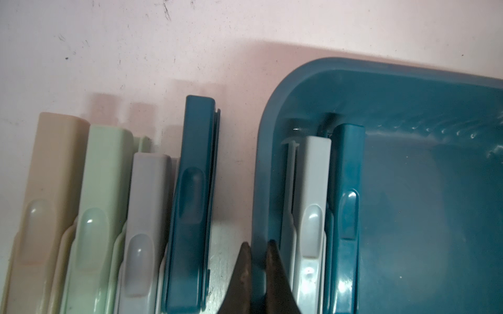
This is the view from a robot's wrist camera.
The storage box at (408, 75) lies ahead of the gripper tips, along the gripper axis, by 5.8 centimeters.
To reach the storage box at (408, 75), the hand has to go right.
